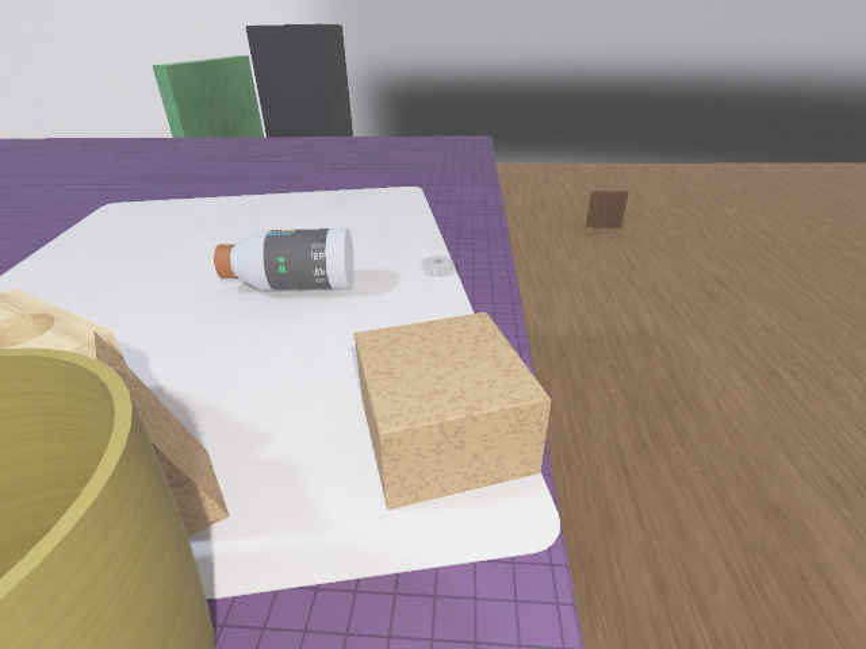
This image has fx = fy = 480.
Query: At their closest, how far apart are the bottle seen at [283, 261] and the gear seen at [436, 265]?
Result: around 6.3 centimetres
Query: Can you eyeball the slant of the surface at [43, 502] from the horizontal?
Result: around 86 degrees
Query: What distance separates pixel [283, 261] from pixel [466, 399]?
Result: around 23.7 centimetres
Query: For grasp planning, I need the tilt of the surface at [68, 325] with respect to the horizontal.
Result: around 0 degrees
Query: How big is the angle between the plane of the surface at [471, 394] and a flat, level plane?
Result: around 0 degrees
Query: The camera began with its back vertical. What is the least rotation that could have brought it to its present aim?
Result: around 32 degrees
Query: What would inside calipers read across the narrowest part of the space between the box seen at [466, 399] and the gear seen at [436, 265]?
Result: around 15.3 centimetres
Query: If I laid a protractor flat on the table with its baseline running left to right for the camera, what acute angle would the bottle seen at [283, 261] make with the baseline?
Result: around 1 degree
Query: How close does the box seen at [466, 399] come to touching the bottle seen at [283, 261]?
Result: around 13.5 centimetres
